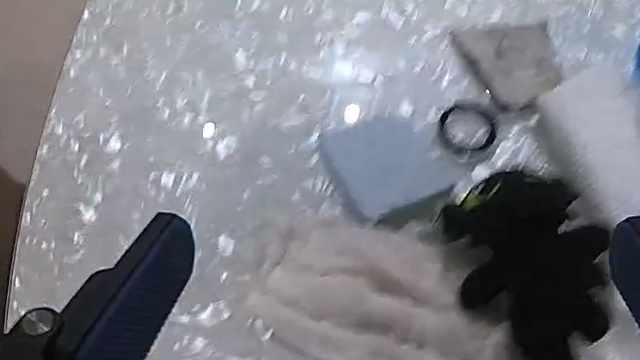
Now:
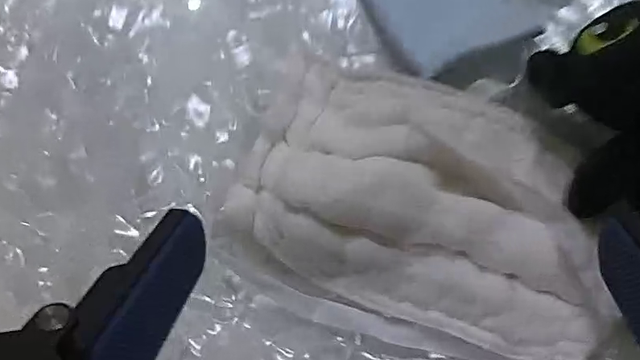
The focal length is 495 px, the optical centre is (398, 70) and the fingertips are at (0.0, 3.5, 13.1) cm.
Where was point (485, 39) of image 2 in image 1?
[413, 196]
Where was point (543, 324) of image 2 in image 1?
out of view
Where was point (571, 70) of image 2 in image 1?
[458, 219]
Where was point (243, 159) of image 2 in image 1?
[255, 276]
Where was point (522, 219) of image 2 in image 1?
[428, 310]
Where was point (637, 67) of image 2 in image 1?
[499, 217]
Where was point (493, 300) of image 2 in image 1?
out of view
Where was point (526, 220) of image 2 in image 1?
[430, 311]
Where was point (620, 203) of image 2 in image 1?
[502, 294]
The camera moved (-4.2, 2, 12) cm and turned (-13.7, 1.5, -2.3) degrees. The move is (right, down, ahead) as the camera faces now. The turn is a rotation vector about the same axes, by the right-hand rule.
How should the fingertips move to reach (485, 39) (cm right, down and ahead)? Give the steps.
Same point in image 1: (413, 196)
Lens distortion: small
Without the rotation = (413, 196) rotated by (13.7, -1.5, 2.3) degrees = (397, 75)
Disparity in x = 397 - 485 = -88 px
Pixels from centre = 397 - 398 = -1 px
Depth = (focal length × move right - pixels from centre × move ahead) / disparity = (495 × (-4.2) - (-1) × 12) / (-88) = (-2079 - (-12)) / (-88) = -2067 / (-88) = 23.5 cm
Right of the camera = (x - centre x) × depth / focal length = (485 - 398) × 23.5 / 495 = 4.1 cm
Down from the camera = (y - centre y) × depth / focal length = (39 - 70) × 23.5 / 495 = -1.5 cm
From the fingertips = (right, down, depth) - fingertips = (4.1, -1.5, 23.5) - (0.0, 3.5, 13.1) = (4.1, -5.0, 10.4) cm
If I closed now, would that point be between the fingertips? no
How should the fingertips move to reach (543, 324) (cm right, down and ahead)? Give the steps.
Same point in image 1: out of view, so can't triangulate
Estimated depth ≈ 16.7 cm
Right of the camera ≈ 5.6 cm
Down from the camera ≈ 9.8 cm
From the fingertips = (right, down, depth) - fingertips = (5.6, 9.8, 16.7) - (0.0, 3.5, 13.1) = (5.6, 6.3, 3.6) cm
If I closed now, would that point be between the fingertips? no
